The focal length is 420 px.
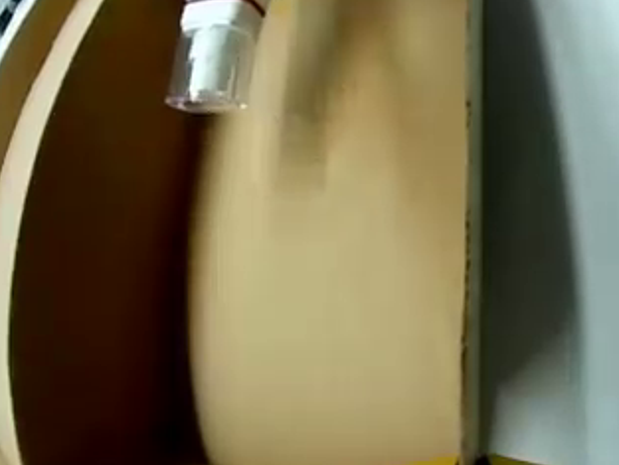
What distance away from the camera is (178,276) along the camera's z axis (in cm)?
19.1

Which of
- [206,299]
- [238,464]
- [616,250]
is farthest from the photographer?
[206,299]

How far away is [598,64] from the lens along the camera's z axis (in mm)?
149

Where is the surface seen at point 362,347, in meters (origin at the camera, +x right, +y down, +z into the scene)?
(0.018, 0.041, 0.145)

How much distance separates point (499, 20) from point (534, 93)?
50 mm

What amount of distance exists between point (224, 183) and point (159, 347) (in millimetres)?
82

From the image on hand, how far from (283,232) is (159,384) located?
3.80 inches

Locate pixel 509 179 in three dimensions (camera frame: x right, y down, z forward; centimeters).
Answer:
(7.6, -2.2, 14.8)

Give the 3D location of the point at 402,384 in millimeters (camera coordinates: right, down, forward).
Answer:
(31, 53, 136)

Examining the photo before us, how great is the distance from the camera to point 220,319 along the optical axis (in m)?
0.173

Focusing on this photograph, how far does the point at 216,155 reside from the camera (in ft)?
0.652

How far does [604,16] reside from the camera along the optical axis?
0.512ft

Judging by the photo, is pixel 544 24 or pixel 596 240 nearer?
pixel 596 240

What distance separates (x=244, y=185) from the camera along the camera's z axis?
0.613 ft

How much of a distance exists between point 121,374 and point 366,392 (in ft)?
0.406

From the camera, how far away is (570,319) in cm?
12.5

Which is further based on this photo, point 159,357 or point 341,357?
point 159,357

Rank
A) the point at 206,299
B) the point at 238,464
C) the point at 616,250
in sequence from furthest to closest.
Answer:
the point at 206,299, the point at 238,464, the point at 616,250

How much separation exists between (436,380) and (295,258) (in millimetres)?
71

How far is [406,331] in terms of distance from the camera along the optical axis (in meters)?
0.141

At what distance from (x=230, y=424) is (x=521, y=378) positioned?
11.7 centimetres

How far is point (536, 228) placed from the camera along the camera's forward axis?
139 mm

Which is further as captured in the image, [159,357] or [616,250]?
[159,357]
